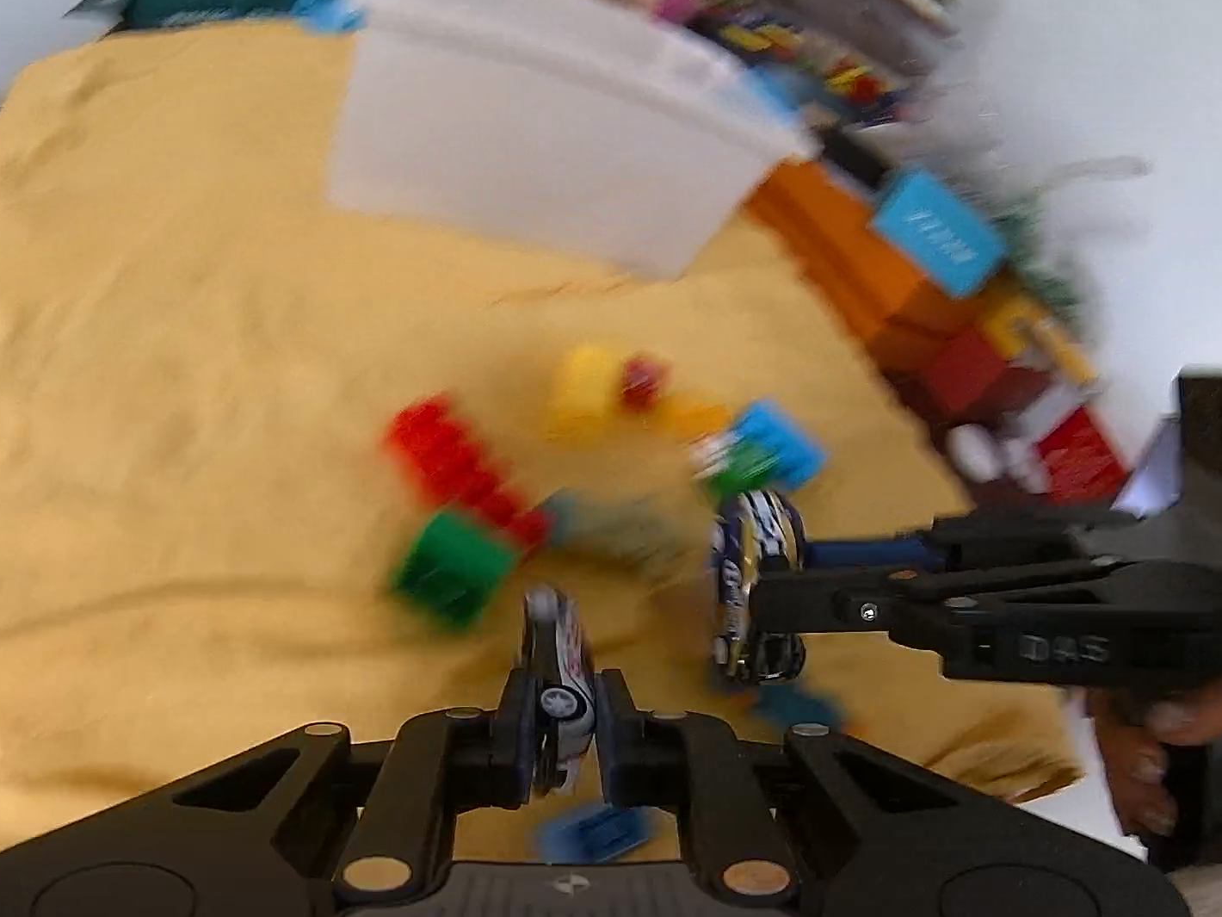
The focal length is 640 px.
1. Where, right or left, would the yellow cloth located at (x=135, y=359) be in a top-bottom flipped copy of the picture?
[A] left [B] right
[A] left
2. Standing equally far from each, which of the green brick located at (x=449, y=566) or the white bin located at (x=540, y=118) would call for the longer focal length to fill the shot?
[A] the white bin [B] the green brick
[B] the green brick
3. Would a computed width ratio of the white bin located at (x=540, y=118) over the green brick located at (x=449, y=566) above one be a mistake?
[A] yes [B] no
[B] no
